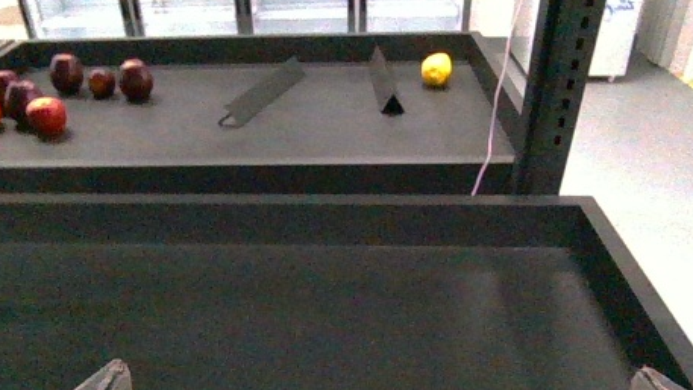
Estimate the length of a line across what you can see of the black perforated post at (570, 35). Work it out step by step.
Physical size ≈ 7.2 cm
Edge pixels: (537, 27), (595, 41)
Size in pixels = √((595 − 537)² + (41 − 27)²) = 60 px
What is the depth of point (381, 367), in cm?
65.3
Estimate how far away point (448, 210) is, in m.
0.819
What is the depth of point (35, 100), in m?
1.196
